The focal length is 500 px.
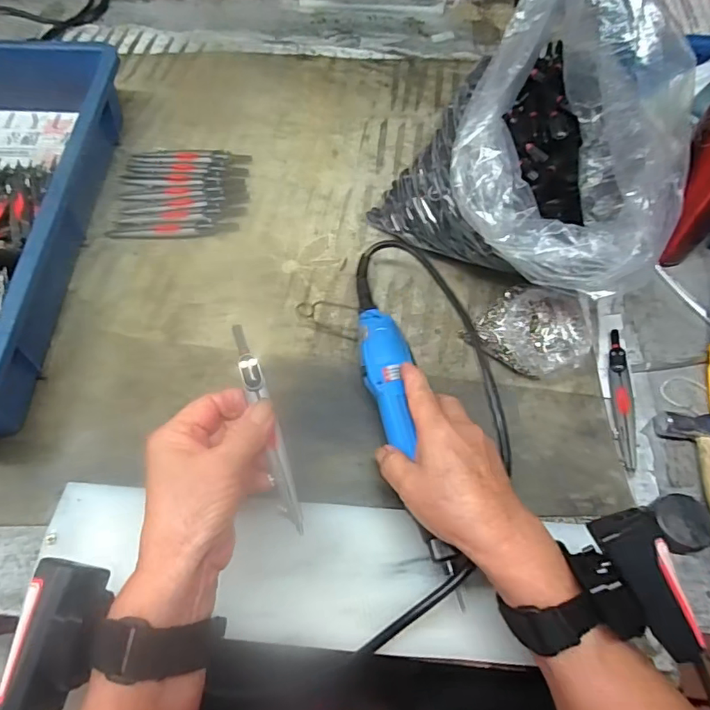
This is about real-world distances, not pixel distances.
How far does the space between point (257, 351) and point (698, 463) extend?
0.365 meters

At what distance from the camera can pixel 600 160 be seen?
0.397 metres

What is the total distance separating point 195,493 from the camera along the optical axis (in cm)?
25.1

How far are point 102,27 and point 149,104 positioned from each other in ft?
0.568

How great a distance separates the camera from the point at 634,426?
422 mm

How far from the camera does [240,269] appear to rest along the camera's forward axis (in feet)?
1.618

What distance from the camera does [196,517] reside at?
0.246m

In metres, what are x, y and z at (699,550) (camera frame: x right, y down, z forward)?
(0.239, 0.137, 0.364)

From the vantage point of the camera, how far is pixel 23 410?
1.282ft

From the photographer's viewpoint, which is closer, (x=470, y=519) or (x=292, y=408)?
(x=470, y=519)

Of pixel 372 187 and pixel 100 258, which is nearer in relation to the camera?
pixel 100 258

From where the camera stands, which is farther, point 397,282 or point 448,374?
point 397,282

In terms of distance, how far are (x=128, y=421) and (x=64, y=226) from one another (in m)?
0.187

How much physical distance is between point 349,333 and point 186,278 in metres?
0.171

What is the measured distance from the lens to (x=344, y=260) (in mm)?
500

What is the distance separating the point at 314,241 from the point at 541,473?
0.299 metres

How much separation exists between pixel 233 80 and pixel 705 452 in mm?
628

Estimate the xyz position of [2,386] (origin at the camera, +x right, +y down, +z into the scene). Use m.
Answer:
(-0.257, 0.023, 0.350)

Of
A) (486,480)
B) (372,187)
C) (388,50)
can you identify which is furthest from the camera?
(388,50)

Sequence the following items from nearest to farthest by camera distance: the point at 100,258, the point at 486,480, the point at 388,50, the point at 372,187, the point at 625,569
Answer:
the point at 625,569, the point at 486,480, the point at 100,258, the point at 372,187, the point at 388,50

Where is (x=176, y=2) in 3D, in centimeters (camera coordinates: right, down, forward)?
(-24.9, -48.6, 70.1)

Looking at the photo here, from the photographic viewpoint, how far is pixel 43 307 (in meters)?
0.408

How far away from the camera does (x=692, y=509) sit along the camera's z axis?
0.375 m
